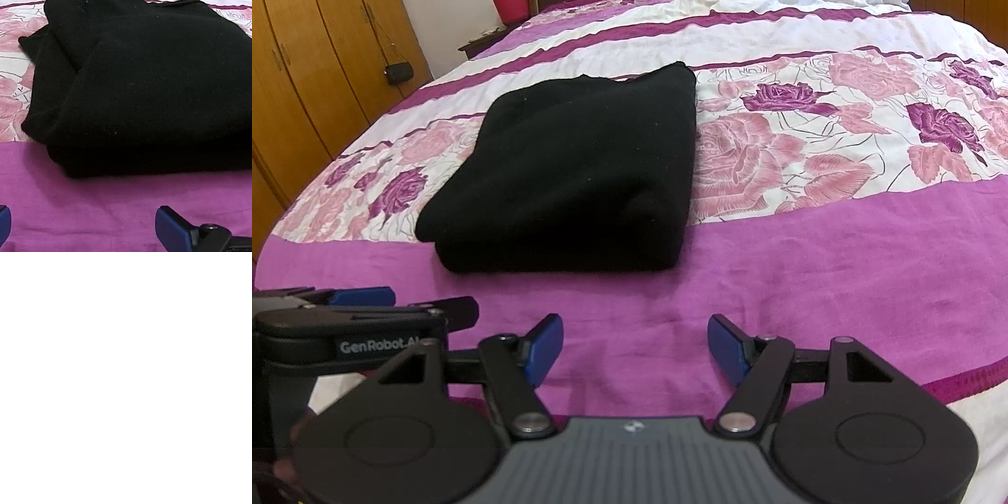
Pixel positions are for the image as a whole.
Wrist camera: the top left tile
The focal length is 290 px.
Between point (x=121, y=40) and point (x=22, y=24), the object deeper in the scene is point (x=22, y=24).
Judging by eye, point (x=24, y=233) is 15.5 centimeters from the camera.
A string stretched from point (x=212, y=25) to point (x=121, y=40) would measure 9.9 centimeters.
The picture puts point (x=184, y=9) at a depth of 36.1 centimeters.
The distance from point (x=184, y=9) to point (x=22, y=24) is 21.4 centimeters.
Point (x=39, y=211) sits 16.6 centimeters from the camera.
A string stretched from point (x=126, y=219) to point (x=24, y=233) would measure 6.3 centimeters.
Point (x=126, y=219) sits 17.0 centimeters from the camera.
